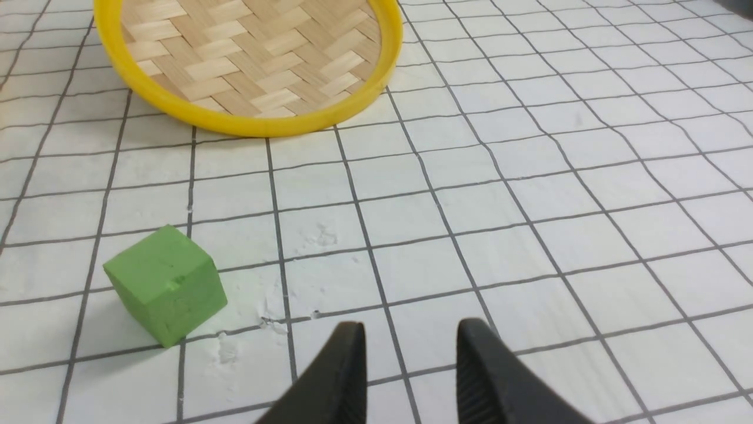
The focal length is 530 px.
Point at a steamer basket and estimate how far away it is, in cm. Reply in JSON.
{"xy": [260, 68], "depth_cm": 40.4}
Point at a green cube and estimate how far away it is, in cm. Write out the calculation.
Location: (163, 275)
Endpoints: (138, 242), (200, 324)
Size in the image = √((200 - 138)² + (324 - 242)²) = 103 px
Actual size ≈ 4.7 cm
Depth = focal length · actual size / size in the image = 530 · 4.7 / 103 = 24.2 cm
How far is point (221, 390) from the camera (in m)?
0.23
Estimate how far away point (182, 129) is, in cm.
37.2
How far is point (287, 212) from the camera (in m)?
0.31
